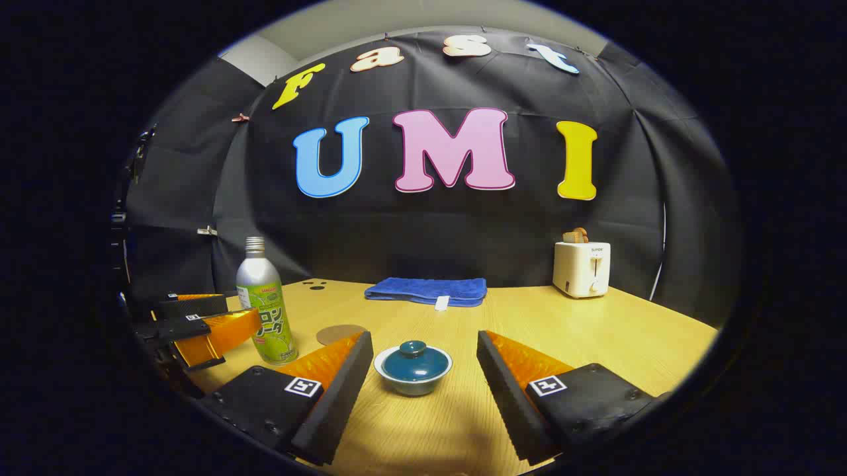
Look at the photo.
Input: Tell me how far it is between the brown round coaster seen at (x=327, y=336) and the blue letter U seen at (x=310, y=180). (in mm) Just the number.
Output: 651
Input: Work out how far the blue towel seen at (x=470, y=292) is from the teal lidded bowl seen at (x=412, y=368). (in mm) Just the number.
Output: 428
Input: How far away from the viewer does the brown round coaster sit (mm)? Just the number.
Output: 318
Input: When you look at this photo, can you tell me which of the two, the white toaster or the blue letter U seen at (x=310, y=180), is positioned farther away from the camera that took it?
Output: blue letter U
